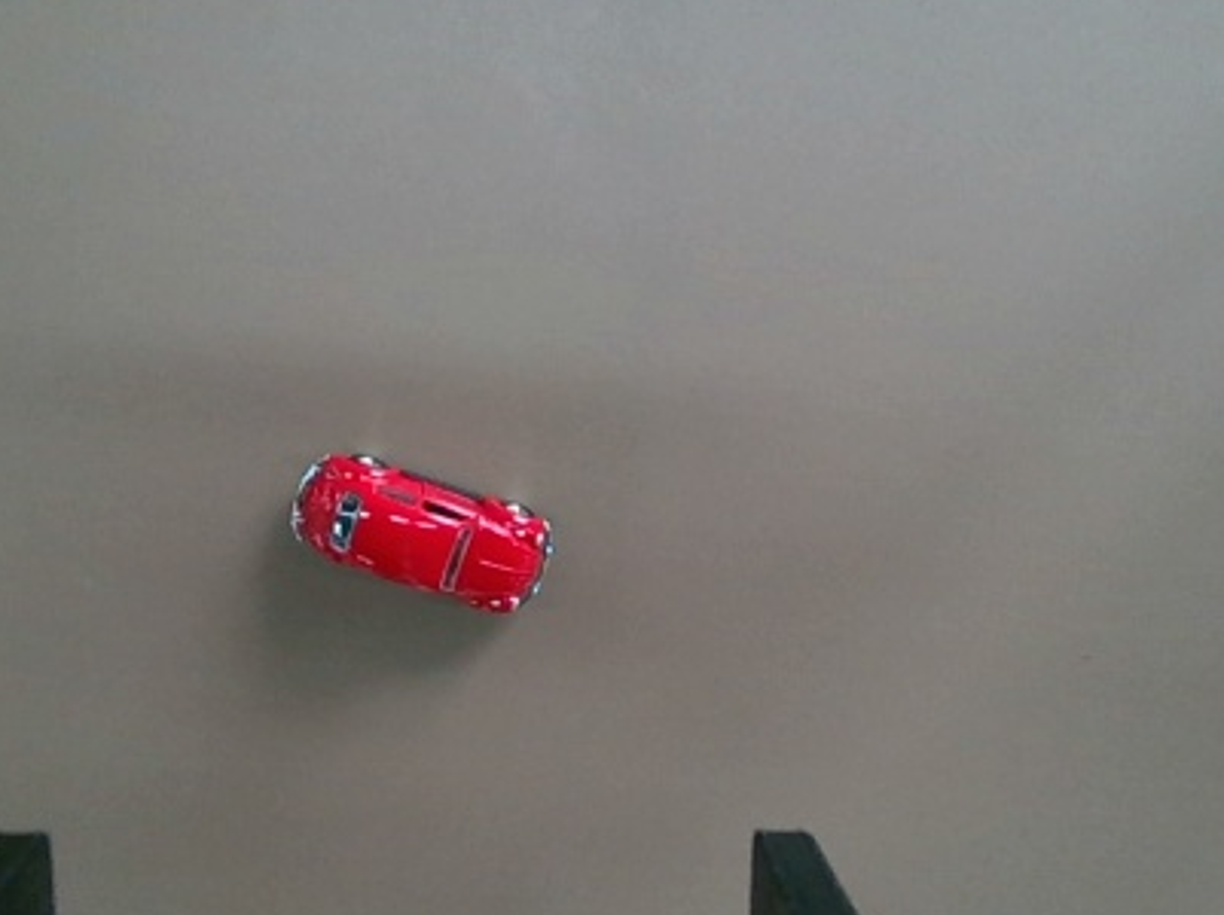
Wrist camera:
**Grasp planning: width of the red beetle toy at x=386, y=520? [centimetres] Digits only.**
4.3

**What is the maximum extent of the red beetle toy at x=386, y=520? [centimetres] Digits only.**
10.5

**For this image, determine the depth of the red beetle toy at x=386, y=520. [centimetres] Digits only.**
47.3

